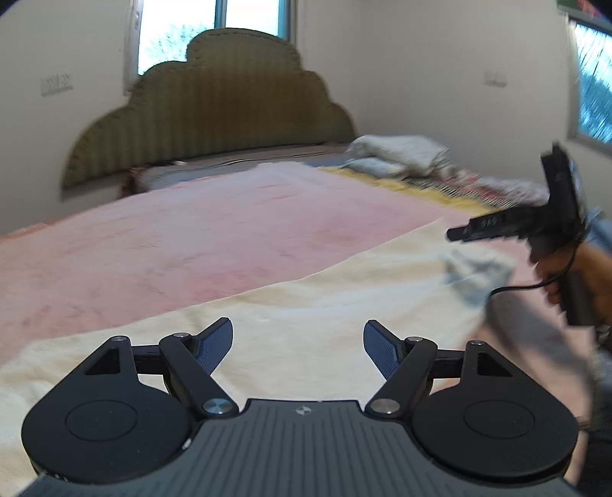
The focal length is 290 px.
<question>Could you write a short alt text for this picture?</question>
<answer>A black gripper faces a bed with a cream cloth on it while a hand at the right holds another black device.</answer>
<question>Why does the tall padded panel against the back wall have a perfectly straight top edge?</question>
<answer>It doesn't; its top edge is curved and scalloped.</answer>
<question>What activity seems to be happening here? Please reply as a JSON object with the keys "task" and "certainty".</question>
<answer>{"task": "possibly making the bed or handling the cream cloth on it", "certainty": "low"}</answer>
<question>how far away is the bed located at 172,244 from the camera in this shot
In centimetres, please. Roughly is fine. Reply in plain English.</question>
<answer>Roughly 37 cm from the viewpoint.</answer>
